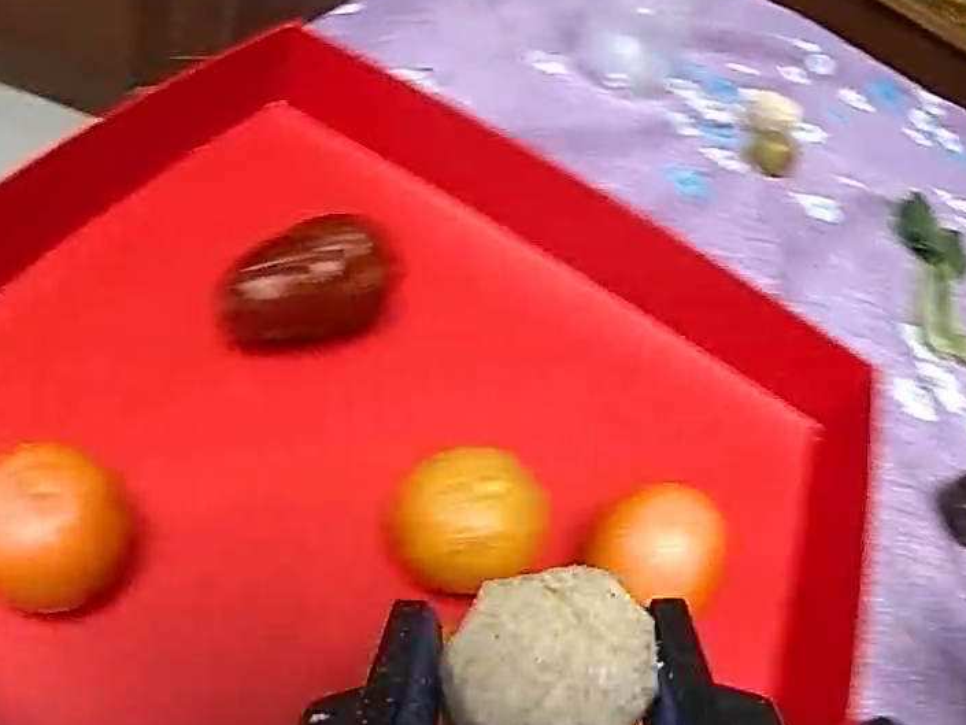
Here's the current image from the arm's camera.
Question: Determine the physical width of the red date at (307, 300). Give it in mm. No need to be exact. Write numbers in words.
Answer: Thirty-one millimetres.

Question: Of the two, the rough beige ball at (551, 702) and the red tray at (215, 428), which is closest to the camera?
Answer: The rough beige ball.

Question: Estimate the distance between the camera and the red date at (307, 300). Give it in mm. No need to be exact. Write numbers in words.
Answer: Two hundred one millimetres.

